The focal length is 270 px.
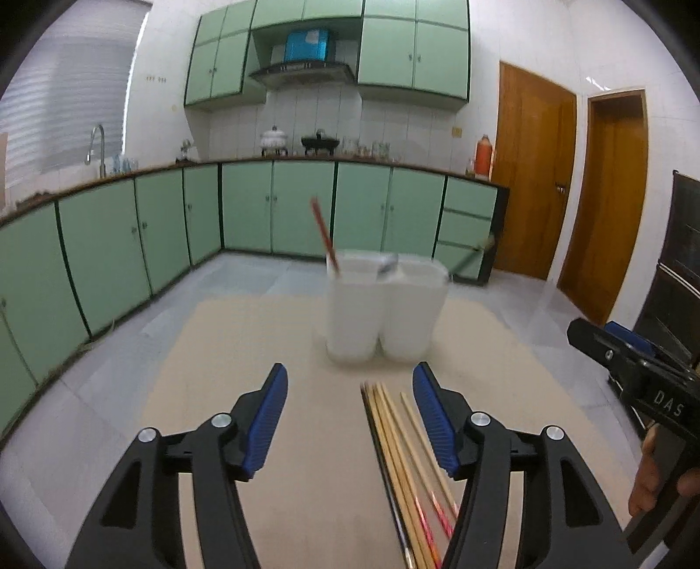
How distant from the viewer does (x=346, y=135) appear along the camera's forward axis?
198.1cm

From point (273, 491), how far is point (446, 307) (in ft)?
1.406

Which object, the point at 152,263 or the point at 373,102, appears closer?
the point at 152,263

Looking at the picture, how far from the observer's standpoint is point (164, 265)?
136.6cm

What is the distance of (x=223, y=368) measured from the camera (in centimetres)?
30.4

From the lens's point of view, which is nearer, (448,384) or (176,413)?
(176,413)

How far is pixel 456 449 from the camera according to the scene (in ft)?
0.217

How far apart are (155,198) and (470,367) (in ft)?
5.454

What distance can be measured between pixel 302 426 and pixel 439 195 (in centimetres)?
170.9

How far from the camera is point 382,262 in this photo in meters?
0.337

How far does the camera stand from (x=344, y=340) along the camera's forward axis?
33.2 centimetres

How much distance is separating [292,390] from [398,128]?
2249 mm

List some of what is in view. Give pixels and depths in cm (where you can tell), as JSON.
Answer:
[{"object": "table", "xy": [262, 350], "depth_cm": 34.6}, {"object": "white two-compartment utensil holder", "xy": [385, 306], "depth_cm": 31.4}, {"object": "red chopstick", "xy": [323, 236]}, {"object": "spoon", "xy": [387, 262], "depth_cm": 32.9}]

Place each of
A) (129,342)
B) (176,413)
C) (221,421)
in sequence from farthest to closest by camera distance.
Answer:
(129,342) → (176,413) → (221,421)

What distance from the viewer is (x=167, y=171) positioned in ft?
3.972

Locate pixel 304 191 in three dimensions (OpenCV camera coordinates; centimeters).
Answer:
(-31.3, -73.8, 175.2)

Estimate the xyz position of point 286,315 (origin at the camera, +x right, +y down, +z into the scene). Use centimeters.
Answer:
(-10.2, 2.9, 42.4)

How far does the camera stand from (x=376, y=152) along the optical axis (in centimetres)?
165.3
